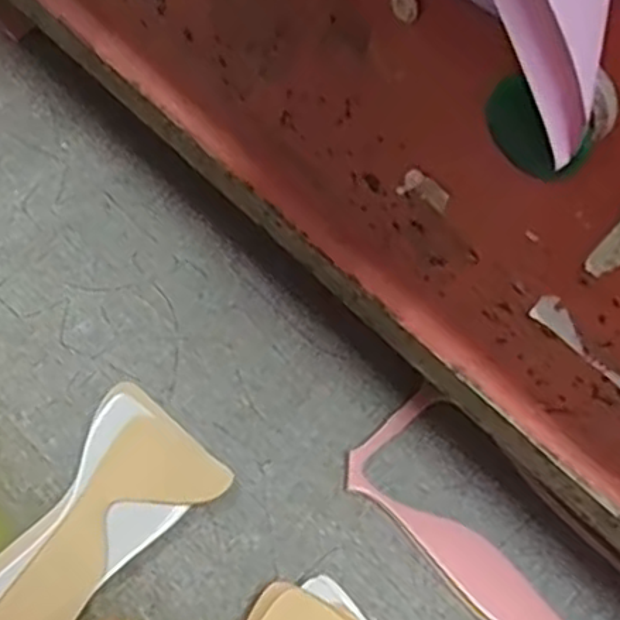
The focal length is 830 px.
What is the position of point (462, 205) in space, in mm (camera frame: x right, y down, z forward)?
(64, -44, 367)

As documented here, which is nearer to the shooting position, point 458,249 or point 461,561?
point 458,249

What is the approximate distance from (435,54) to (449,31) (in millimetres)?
14

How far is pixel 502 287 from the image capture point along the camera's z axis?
1.250 ft

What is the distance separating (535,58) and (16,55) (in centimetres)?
46.6

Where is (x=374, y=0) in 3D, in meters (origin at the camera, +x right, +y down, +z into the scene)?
(0.024, -0.119, 0.336)

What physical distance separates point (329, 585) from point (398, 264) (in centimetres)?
18.3

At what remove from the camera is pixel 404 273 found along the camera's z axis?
420mm

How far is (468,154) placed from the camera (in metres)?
0.342

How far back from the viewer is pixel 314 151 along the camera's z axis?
41.8cm

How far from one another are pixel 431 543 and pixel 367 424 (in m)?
0.079

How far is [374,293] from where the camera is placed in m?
0.436

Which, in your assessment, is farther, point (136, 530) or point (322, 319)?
point (322, 319)

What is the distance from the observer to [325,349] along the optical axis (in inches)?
20.92

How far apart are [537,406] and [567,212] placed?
11.7 centimetres

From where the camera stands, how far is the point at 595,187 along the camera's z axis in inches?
12.25

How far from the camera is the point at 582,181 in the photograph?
31.3 cm

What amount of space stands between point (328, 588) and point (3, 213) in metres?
0.321

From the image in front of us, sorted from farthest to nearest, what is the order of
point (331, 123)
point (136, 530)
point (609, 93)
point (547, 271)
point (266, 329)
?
point (266, 329) > point (136, 530) > point (331, 123) > point (547, 271) > point (609, 93)

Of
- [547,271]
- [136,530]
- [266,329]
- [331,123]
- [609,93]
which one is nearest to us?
[609,93]

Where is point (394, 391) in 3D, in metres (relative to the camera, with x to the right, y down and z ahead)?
(0.052, 0.051, 0.520)

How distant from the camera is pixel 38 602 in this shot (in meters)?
0.417

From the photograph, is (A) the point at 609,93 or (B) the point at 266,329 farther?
(B) the point at 266,329
